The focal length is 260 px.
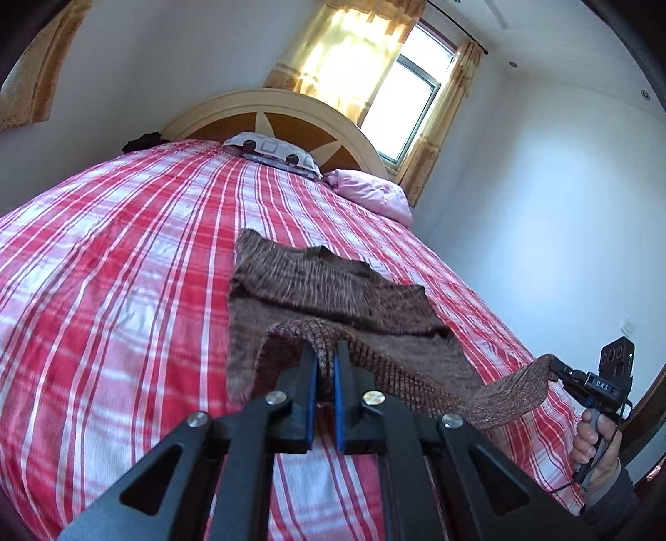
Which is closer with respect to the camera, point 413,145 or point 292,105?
point 292,105

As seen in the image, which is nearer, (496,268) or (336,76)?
(336,76)

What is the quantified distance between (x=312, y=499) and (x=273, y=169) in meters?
1.421

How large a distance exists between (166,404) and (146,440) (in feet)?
0.131

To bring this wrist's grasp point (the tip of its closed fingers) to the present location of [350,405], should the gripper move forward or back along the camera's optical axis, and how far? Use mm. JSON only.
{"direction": "back", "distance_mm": 53}

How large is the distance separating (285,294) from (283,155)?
126.3 centimetres

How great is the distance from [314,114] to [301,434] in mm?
1892

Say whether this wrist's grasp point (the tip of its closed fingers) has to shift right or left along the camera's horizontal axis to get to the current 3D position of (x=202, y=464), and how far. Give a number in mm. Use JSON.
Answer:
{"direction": "left", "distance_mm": 33}

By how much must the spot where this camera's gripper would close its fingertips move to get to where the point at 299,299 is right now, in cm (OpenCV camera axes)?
(-4.0, -1.3, 24.2)

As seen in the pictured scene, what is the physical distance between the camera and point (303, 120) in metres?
1.513

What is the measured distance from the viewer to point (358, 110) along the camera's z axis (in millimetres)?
1579

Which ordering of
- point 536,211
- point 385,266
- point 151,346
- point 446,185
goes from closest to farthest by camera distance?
point 151,346 < point 385,266 < point 536,211 < point 446,185

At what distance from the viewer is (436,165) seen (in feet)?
6.276

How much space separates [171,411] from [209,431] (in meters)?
0.152

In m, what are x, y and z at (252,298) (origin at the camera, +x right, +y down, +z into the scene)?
(-0.100, 0.018, 0.336)

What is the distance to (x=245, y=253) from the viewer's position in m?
0.393

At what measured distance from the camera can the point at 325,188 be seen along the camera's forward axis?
1395mm

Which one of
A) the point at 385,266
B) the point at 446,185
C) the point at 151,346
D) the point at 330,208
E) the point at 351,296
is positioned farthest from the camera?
the point at 446,185

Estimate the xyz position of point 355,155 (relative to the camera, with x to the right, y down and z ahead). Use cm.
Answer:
(21.4, -96.3, 172.5)

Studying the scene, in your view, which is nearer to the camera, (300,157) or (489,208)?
(300,157)

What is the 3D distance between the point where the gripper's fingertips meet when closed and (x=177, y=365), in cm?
16.5

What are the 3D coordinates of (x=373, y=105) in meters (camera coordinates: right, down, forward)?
(0.369, -1.399, 1.623)

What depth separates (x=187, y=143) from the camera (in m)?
1.111

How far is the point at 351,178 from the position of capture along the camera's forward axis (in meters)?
1.460

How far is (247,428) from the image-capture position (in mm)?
63

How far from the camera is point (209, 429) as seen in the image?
0.062 meters

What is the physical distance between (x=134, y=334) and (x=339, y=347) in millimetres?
219
